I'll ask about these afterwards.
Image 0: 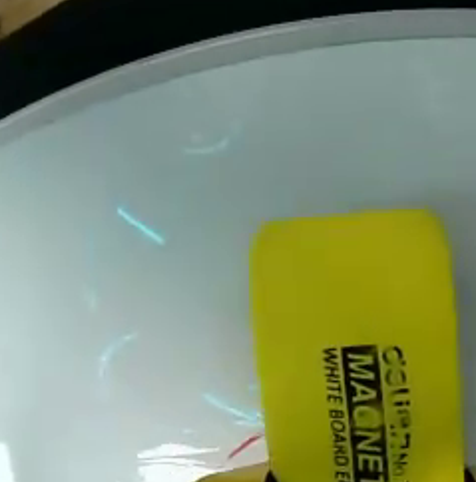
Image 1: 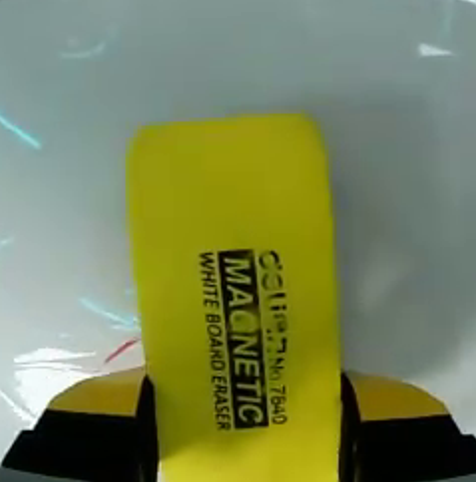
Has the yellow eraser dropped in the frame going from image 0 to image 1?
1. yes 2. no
2

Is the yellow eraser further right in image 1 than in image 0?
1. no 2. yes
1

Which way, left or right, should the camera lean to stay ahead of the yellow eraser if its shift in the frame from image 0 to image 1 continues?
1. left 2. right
1

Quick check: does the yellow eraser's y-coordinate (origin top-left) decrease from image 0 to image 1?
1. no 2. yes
2

